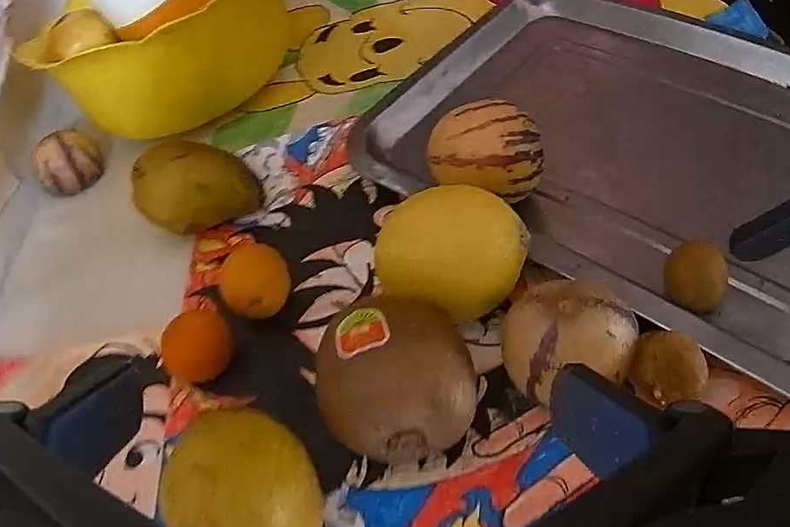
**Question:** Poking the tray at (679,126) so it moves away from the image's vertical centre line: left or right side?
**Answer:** left

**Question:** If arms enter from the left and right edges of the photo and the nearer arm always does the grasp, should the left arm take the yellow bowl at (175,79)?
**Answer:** yes

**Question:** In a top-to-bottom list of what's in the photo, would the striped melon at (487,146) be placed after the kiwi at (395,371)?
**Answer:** no

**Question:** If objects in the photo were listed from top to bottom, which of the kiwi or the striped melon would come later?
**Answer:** the kiwi

